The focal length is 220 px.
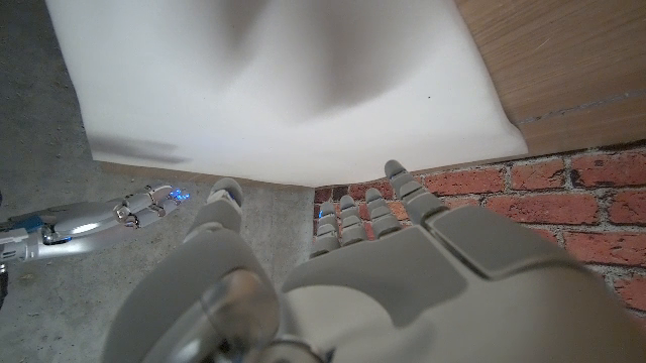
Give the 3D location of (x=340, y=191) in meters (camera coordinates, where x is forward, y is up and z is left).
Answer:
(0.937, -0.016, -0.096)

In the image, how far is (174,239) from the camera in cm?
75.4

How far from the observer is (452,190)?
0.62 m

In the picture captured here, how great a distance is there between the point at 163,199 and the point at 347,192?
657mm

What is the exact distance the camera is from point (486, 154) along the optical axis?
1.453 feet

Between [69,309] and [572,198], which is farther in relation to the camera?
[69,309]

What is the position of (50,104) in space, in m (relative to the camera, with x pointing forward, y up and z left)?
(0.595, 0.201, 0.705)

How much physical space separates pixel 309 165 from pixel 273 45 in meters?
0.42

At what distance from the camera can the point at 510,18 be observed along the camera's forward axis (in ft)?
0.52

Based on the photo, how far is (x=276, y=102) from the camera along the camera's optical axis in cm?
26.5

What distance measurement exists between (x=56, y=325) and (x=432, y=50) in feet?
3.15

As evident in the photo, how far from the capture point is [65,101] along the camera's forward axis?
0.61 m

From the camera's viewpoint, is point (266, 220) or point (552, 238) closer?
point (552, 238)

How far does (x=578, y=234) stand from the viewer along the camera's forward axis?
0.45 metres

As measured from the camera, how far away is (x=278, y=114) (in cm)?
29.7

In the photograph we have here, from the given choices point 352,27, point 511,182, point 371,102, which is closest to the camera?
point 352,27

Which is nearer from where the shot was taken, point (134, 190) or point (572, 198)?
point (572, 198)

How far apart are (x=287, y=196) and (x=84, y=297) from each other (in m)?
0.71

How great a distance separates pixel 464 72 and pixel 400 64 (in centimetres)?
6.2

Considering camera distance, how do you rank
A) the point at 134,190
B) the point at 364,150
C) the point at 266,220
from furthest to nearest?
the point at 266,220, the point at 134,190, the point at 364,150

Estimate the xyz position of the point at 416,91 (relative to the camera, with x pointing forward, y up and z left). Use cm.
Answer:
(23.4, 9.2, -10.3)

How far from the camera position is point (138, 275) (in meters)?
0.69

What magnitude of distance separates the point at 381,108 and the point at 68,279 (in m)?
0.86
